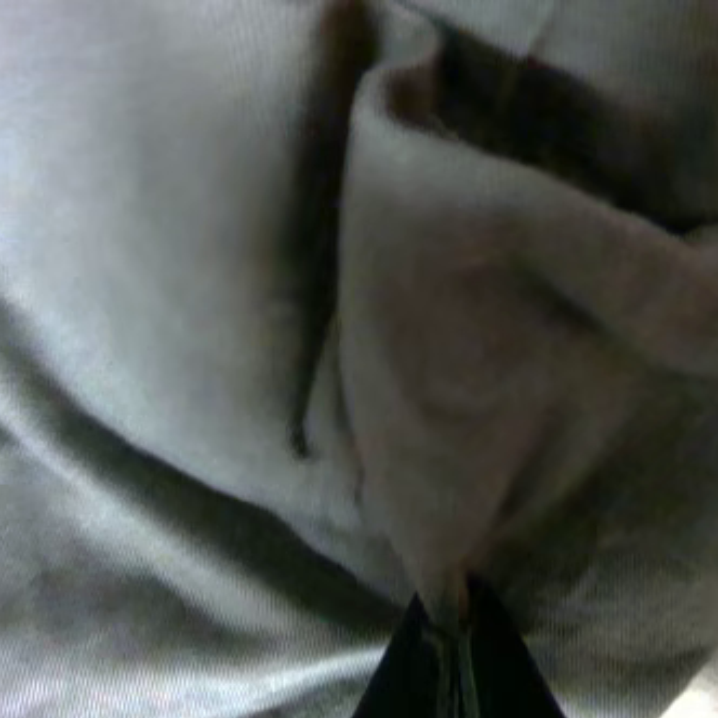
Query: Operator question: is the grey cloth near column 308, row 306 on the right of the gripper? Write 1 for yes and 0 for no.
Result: 0
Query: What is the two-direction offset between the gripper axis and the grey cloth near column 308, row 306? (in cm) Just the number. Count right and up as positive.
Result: -2.2, 3.7
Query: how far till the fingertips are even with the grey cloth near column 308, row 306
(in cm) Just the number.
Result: 3.3
